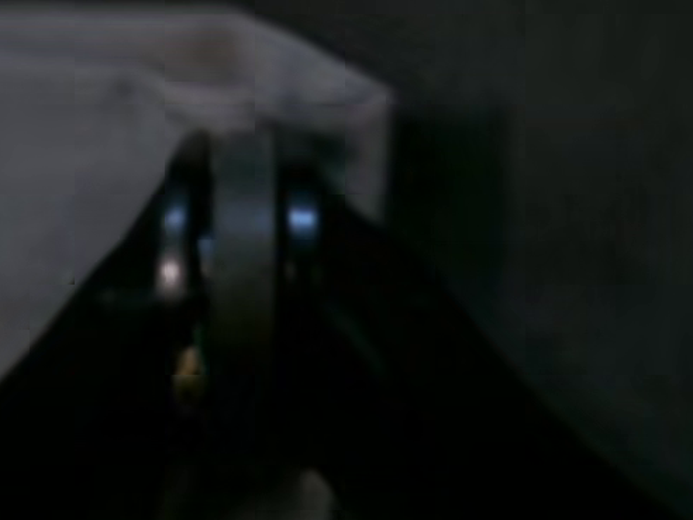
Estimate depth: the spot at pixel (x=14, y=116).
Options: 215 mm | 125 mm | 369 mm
125 mm

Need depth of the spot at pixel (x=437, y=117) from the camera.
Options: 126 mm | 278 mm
126 mm

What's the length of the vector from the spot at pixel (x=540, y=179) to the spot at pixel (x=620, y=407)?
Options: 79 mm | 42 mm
42 mm

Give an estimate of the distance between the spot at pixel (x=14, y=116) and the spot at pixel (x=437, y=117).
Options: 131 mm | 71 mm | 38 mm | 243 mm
71 mm

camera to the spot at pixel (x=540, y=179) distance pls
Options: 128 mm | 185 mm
128 mm

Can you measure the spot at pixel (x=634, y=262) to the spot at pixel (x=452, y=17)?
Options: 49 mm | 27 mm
49 mm

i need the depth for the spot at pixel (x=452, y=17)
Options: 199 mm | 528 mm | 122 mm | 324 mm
122 mm

